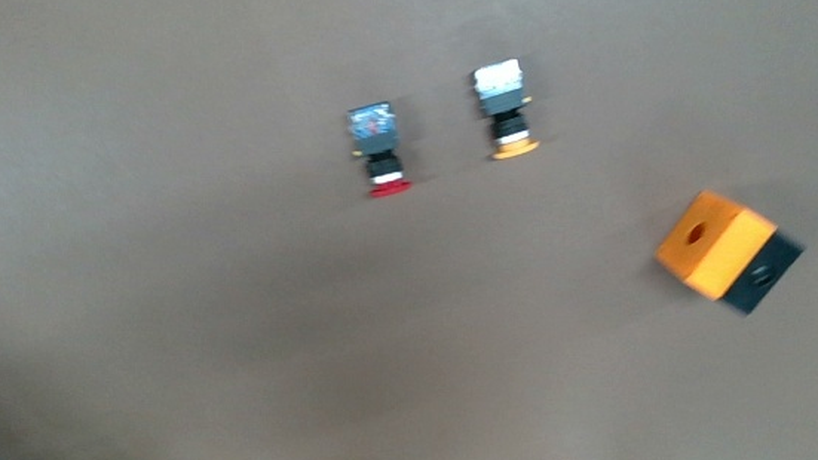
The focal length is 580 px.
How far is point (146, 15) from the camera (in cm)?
48.1
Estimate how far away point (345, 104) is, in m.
0.501
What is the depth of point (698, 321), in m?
0.561
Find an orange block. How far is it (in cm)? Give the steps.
Location: (719, 233)
Endpoints: (684, 282), (741, 206)
Apparent size = sqrt((741 - 684)**2 + (282 - 206)**2) = 95 px
True size ~ 7.4 cm
Distance from the camera = focal length * true size / apparent size = 580 * 7.4 / 95 = 45.2 cm
